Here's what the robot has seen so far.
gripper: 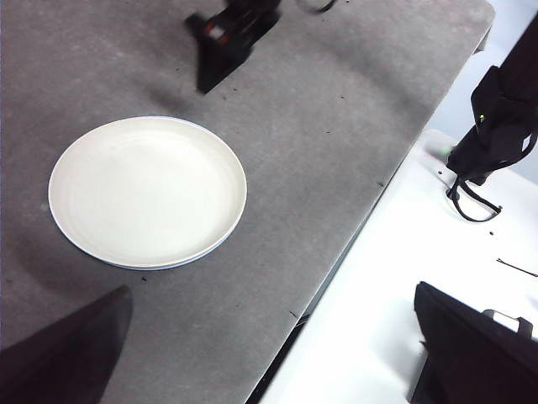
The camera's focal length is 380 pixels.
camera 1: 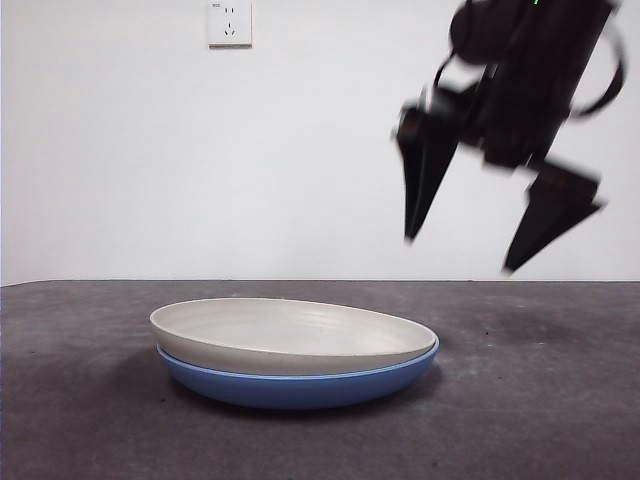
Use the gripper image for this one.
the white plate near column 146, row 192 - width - 203 mm
